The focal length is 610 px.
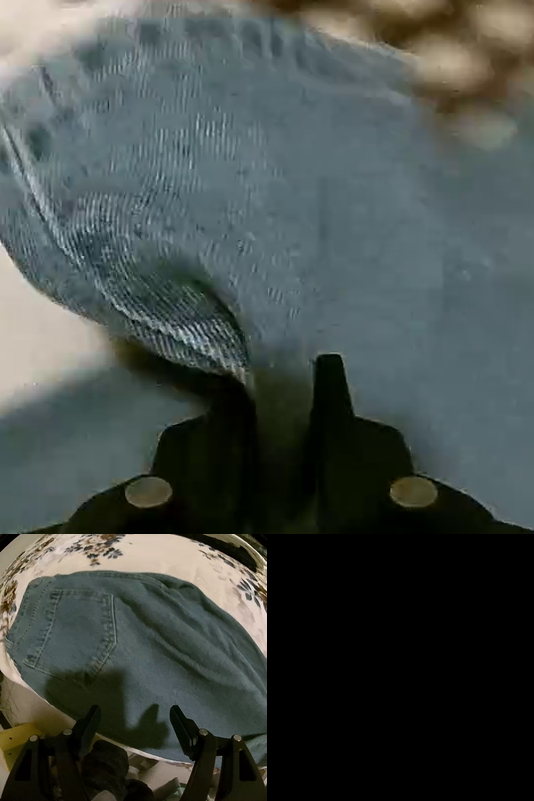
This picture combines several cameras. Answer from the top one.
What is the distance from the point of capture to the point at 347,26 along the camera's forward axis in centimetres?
16.6

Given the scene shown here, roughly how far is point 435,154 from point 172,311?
81mm

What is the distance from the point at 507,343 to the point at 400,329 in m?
0.031

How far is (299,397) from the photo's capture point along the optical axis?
11.0 cm

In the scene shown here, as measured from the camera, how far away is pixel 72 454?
6.23 inches

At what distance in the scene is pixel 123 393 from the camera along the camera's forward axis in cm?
16.5

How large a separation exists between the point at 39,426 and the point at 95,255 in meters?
0.065

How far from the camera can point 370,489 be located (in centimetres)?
8.1

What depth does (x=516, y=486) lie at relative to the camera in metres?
0.143

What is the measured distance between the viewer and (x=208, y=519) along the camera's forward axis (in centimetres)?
7.6

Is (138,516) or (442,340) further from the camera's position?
(442,340)

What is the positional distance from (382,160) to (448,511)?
0.328ft

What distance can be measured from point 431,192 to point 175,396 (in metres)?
0.088

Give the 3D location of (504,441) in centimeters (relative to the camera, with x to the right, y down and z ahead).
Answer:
(6.1, 4.6, 14.5)

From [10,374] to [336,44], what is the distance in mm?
136

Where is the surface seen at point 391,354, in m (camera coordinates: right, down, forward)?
(0.030, 0.021, 0.145)

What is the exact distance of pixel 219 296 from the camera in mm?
129

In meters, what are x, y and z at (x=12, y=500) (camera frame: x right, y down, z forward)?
(-0.073, 0.068, 0.155)

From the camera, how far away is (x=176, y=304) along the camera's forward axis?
0.428 feet

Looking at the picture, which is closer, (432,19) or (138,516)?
(138,516)

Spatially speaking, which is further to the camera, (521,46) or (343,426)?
(521,46)
